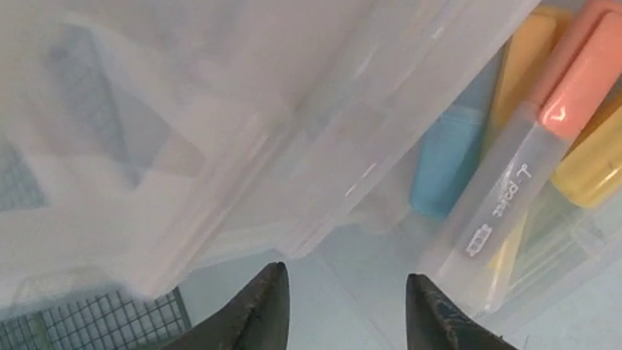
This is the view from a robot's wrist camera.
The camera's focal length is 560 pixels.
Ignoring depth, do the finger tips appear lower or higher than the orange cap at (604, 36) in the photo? lower
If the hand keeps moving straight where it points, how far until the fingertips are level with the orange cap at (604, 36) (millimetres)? 76 millimetres
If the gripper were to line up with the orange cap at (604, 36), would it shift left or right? right
